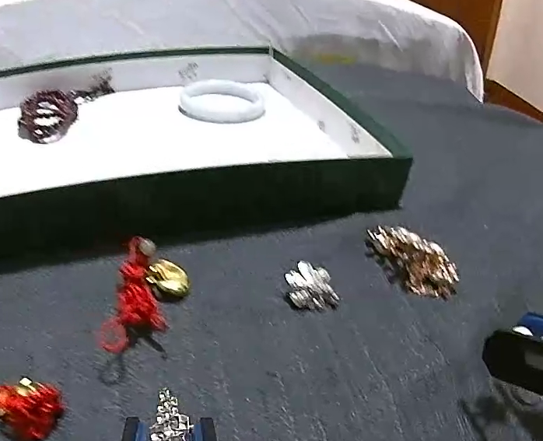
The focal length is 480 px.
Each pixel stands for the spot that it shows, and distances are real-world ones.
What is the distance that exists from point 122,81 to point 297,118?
145mm

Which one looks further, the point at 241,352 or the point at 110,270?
the point at 110,270

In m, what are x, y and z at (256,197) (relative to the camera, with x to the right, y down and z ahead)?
(-0.007, -0.012, 0.238)

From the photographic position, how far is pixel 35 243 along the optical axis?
0.203 meters

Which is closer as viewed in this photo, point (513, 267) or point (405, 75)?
point (513, 267)

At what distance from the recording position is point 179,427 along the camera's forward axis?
11.6 cm

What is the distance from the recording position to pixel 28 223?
19.5cm

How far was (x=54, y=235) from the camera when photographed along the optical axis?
0.205 metres

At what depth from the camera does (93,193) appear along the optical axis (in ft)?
0.658

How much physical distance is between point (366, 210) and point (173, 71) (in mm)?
214

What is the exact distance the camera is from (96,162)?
0.279 m

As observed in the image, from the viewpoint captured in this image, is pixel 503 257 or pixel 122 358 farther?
pixel 503 257

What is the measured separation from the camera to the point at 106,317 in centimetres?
18.2

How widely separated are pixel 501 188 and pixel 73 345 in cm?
30.8

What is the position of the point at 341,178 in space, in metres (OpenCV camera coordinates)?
(0.037, -0.023, 0.252)

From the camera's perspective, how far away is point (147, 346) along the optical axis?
17.3 centimetres

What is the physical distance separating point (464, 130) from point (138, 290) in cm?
34.6

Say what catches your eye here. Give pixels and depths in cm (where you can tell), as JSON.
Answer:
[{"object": "small red charm", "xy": [26, 409], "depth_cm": 13.0}, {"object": "white bangle", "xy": [222, 99]}, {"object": "silver brooch", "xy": [312, 286], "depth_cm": 20.3}, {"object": "green tray", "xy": [92, 238], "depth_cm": 21.5}, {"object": "dark red bead bracelet", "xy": [50, 113]}]
